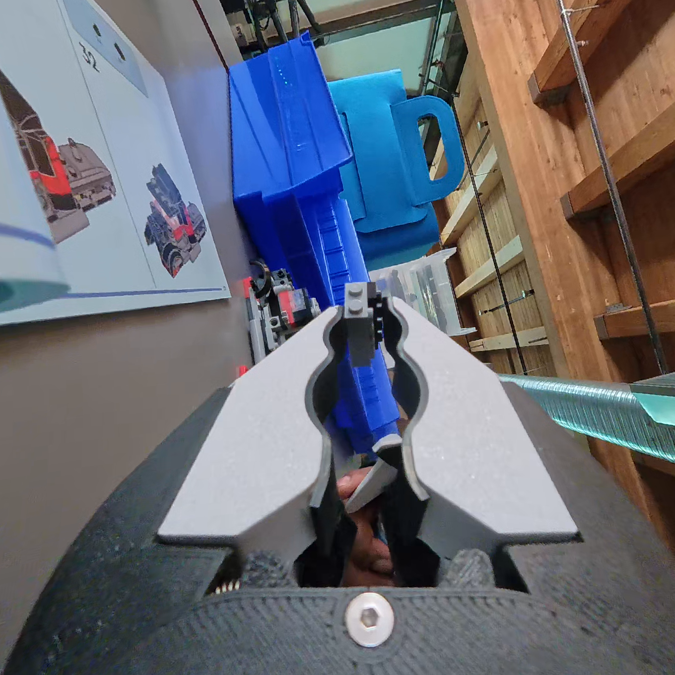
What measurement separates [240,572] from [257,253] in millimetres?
343

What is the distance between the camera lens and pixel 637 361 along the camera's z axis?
3.650 m

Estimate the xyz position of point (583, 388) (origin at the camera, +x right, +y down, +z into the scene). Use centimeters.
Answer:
(199.5, 42.5, 305.9)

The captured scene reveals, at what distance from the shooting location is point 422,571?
8.71 inches

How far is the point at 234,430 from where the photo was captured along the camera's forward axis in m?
0.084

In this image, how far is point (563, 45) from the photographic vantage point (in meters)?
3.257

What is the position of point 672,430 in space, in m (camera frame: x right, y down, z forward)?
(1.911, 0.536, 2.109)

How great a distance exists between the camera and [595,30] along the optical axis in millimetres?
3086

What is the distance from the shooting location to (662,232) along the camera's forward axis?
3.003m

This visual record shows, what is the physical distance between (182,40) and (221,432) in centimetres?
34.1

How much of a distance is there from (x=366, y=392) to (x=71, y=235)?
0.479 meters

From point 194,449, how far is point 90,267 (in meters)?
0.073

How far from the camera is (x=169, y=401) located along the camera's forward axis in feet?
0.487

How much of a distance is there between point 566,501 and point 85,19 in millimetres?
222

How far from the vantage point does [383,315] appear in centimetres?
14.0

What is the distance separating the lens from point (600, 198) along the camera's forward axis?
3.318m

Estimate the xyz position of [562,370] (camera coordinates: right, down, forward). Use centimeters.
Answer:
(227.8, 34.6, 384.4)

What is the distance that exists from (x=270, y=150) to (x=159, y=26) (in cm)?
11.5

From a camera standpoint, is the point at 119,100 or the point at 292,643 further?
the point at 119,100
